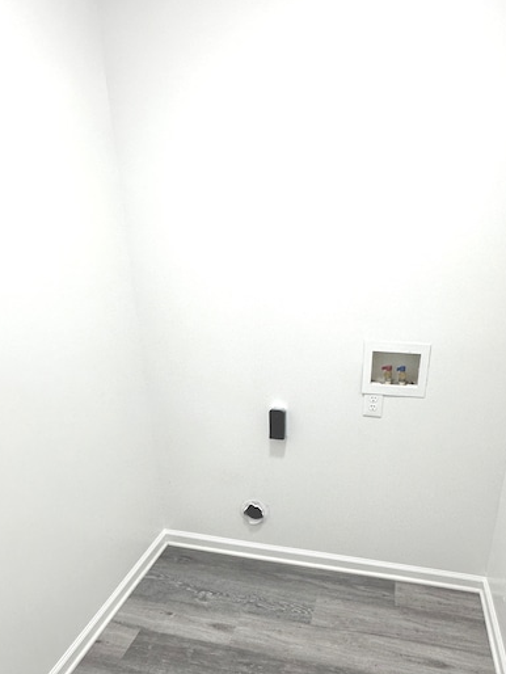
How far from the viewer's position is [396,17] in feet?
4.82

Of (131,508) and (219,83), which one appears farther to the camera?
(131,508)

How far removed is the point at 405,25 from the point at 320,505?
1736 mm

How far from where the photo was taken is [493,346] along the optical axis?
62.7 inches

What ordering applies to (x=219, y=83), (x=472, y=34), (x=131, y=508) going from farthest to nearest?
(x=131, y=508), (x=219, y=83), (x=472, y=34)

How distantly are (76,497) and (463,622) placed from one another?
1.61 m

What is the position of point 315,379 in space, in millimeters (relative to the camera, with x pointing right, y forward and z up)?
(255, 1835, -181)

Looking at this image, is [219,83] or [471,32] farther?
[219,83]

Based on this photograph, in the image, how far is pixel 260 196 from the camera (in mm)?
1717

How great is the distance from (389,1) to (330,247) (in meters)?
0.69

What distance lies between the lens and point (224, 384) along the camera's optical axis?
1.96 metres

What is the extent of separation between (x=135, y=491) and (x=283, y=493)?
0.66 m

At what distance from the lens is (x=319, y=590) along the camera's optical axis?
1908mm

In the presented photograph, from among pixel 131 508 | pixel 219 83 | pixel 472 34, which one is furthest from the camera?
pixel 131 508

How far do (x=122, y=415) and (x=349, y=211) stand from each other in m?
1.17

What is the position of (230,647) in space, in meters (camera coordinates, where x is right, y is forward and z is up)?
(-0.09, 1.66, -1.21)

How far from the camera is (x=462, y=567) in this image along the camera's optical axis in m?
1.85

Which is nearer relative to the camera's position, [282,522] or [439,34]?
[439,34]

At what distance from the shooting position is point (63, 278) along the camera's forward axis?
5.33 feet

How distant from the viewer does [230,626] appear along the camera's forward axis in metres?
1.76

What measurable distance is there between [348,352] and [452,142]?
0.76 meters

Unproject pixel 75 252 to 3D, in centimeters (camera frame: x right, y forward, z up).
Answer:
(-59, 168, 27)

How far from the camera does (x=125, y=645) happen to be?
5.61 ft
